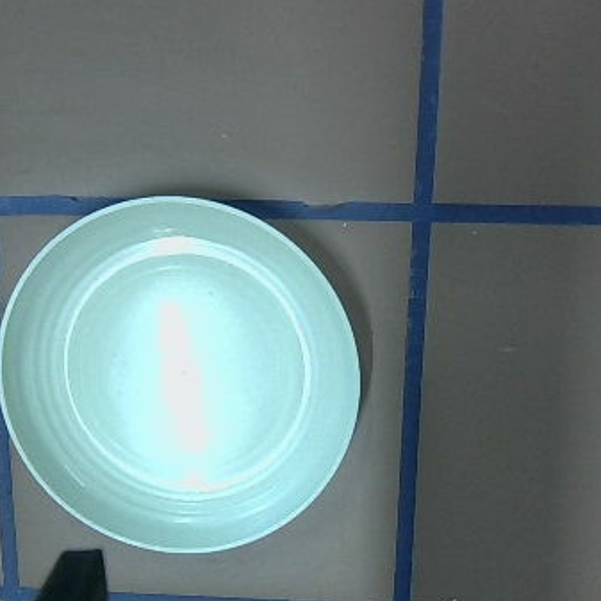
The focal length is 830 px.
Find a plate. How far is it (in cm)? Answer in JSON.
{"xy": [181, 375], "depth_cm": 46.7}
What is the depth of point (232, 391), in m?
0.466
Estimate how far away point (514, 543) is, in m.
0.485
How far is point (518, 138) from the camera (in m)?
0.431
